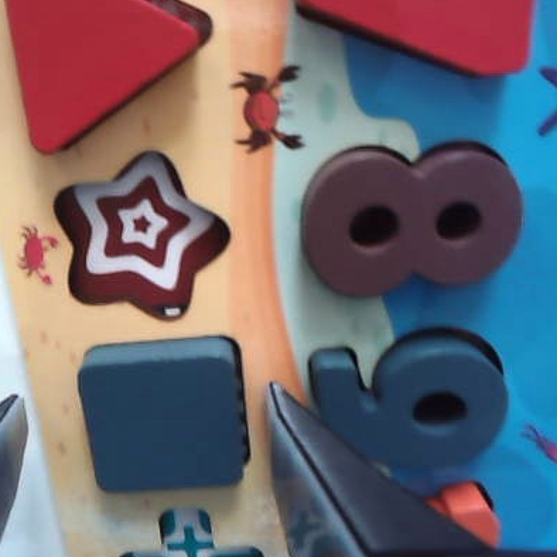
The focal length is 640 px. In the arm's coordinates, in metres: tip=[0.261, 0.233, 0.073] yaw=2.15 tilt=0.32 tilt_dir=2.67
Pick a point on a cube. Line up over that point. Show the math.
Cube: at (164, 413)
Spot straight below the gripper: (143, 408)
Offset right in the image: about 0.004 m
Offset up in the image: about 0.000 m
Image right, in the arm's axes = (cos(yaw), sin(yaw)) = (cos(2.15), sin(2.15)) = (-0.547, 0.837)
Image up, in the arm's axes = (-sin(yaw), cos(yaw)) = (-0.837, -0.547)
Move = offset right * image right + offset up * image up = 0.004 * (-0.547, 0.837) + 0.000 * (-0.837, -0.547) = (-0.002, 0.003) m
Target = tip + move = (0.261, 0.233) + (-0.002, 0.003) = (0.259, 0.236) m
Distance to move = sqrt((-0.002)^2 + 0.003^2) = 0.004 m
Lined up already (within 0.02 m)? 0.004 < 0.02, so yes
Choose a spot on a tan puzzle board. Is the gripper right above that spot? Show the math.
Tan puzzle board: at (40, 323)
Spot straight below the gripper: (143, 408)
Offset right in the image: about -0.021 m
Offset up in the image: about 0.015 m
Image right, in the arm's axes = (cos(yaw), sin(yaw)) = (cos(2.15), sin(2.15)) = (-0.547, 0.837)
Image up, in the arm's axes = (-sin(yaw), cos(yaw)) = (-0.837, -0.547)
Move = offset right * image right + offset up * image up = -0.021 * (-0.547, 0.837) + 0.015 * (-0.837, -0.547) = (-0.001, -0.026) m
Target = tip + move = (0.261, 0.233) + (-0.001, -0.026) = (0.260, 0.207) m
Distance to move = sqrt((-0.001)^2 + (-0.026)^2) = 0.026 m
Lined up (within 0.02 m)? 0.026 >= 0.02, so no
